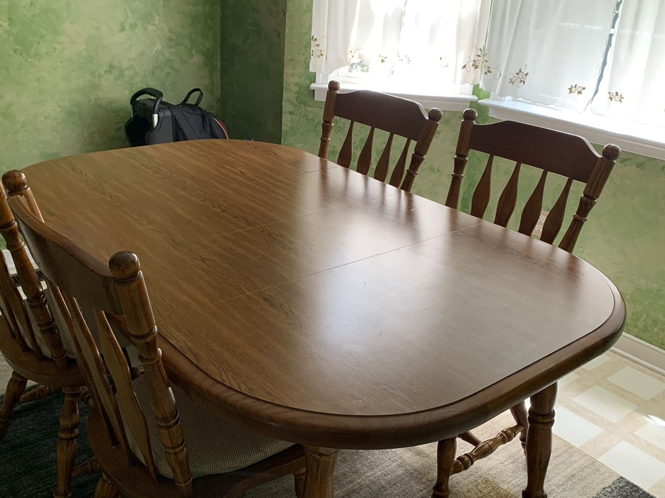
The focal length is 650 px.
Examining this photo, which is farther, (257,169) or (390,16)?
(390,16)

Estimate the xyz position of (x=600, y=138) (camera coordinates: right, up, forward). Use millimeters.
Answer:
(1066, 439, 2625)

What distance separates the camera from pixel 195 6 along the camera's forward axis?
3.18 meters

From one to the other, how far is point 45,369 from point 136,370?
209 millimetres

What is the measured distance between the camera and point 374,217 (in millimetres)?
1751

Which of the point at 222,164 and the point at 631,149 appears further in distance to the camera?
the point at 631,149

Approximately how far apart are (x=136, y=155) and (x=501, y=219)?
1.18m

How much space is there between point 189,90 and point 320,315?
7.72 feet

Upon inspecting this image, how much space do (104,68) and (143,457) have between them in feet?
7.52

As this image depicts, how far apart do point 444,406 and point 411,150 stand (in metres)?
2.40

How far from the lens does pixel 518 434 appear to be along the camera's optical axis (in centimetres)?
202

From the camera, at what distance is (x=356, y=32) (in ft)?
9.89

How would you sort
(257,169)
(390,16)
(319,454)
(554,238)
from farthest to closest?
(390,16)
(257,169)
(554,238)
(319,454)

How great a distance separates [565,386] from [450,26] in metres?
1.68

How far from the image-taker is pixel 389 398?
1.01 m

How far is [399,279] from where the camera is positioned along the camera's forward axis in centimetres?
140

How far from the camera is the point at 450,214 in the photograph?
182cm

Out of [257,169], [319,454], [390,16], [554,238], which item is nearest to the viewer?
[319,454]

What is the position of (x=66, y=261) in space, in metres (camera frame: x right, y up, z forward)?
(-0.40, -0.02, 0.96)

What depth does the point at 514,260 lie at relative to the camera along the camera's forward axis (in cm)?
155

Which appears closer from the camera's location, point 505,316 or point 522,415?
point 505,316

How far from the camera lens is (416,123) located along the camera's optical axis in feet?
6.92

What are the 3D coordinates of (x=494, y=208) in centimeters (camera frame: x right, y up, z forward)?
(78, 19, 317)
